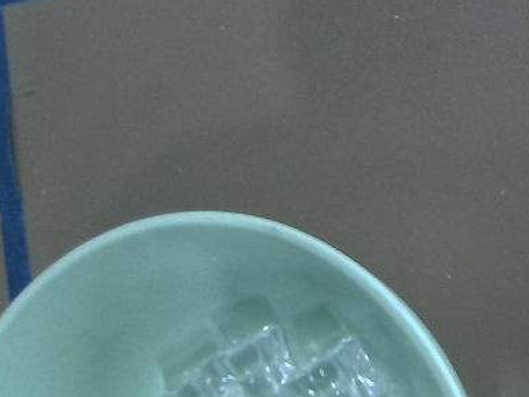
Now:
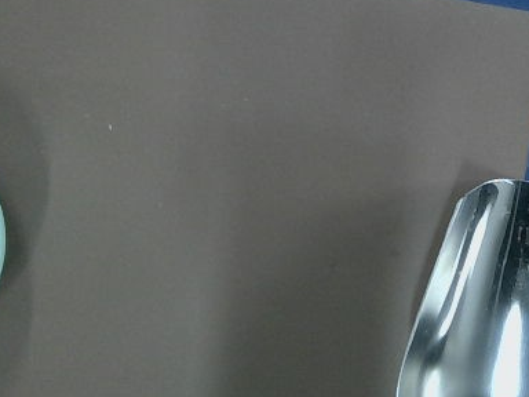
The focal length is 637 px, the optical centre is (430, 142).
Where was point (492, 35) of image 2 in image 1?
out of view
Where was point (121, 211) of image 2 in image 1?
out of view
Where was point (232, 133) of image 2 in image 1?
out of view
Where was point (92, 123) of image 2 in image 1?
[520, 200]
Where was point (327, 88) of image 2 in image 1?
out of view
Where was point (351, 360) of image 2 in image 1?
out of view
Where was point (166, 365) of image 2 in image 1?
out of view
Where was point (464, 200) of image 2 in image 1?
out of view
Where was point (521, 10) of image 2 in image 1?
out of view
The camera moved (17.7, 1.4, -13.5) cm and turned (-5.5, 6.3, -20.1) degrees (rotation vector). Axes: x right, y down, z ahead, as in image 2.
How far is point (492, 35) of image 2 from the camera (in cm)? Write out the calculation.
In image 1: out of view, so can't triangulate
Estimated depth ~ 32.1 cm
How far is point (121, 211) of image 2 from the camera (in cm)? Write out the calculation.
In image 1: out of view, so can't triangulate
Estimated depth ~ 33.2 cm
